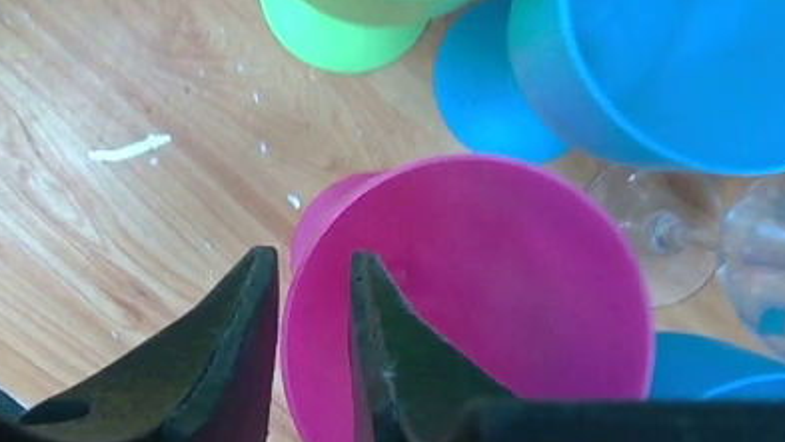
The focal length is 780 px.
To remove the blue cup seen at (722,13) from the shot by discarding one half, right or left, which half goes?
right
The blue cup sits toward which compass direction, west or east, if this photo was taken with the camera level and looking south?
west
